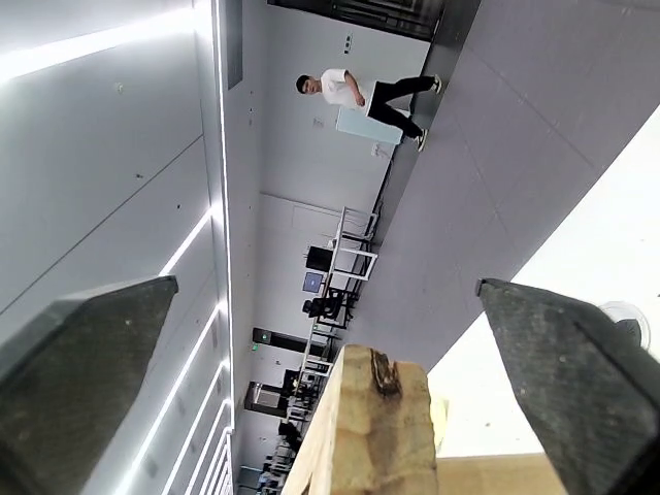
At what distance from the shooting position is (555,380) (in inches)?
2.48

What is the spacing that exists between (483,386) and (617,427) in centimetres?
41.8

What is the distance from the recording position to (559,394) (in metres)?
0.062

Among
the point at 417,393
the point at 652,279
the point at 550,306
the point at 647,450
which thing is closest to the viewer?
the point at 647,450

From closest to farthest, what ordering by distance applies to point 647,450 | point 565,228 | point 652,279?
point 647,450 → point 652,279 → point 565,228

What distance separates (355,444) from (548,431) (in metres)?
0.041

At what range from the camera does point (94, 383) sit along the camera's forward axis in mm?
62

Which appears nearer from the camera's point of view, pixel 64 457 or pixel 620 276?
pixel 64 457

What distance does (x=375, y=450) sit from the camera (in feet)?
0.236

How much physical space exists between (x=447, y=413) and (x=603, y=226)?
33.7 cm

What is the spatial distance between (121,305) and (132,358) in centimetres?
1.4

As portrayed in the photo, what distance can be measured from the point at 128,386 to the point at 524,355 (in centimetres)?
9.4

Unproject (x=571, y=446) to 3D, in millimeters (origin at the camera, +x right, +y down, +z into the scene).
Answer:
(46, 34, 58)

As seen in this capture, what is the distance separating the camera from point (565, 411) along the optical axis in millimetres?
60

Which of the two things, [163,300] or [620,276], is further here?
[620,276]

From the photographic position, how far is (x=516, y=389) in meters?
0.077

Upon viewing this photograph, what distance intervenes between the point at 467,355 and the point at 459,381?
42 millimetres

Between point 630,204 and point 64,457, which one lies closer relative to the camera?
point 64,457

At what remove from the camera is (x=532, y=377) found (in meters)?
0.070

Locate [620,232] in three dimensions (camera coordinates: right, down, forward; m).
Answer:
(0.251, -0.028, 0.268)

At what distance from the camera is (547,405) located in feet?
0.216

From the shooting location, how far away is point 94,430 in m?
0.063

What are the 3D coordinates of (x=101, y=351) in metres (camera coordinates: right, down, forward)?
(-0.046, 0.017, 0.063)
